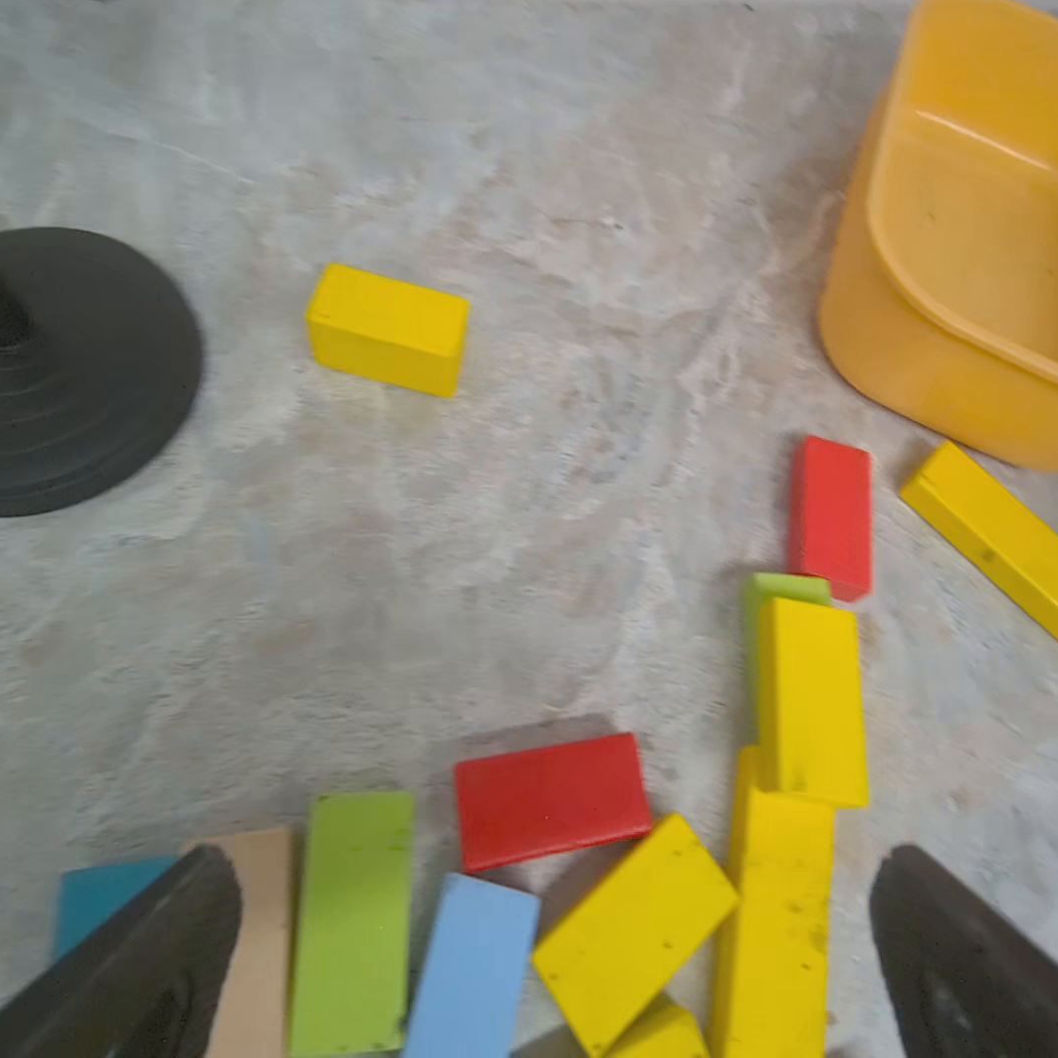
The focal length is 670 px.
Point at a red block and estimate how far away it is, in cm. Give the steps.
Pixel: (555, 798)
Edges: (460, 819), (642, 781)
Size in the image = √((642 - 460)² + (819 - 781)²) = 186 px
True size ≈ 5.5 cm
Depth = focal length × true size / size in the image = 670 × 5.5 / 186 = 19.8 cm
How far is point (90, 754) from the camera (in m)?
0.197
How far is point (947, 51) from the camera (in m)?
0.362
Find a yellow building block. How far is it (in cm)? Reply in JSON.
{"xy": [621, 944], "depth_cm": 18.6}
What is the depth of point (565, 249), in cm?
30.7
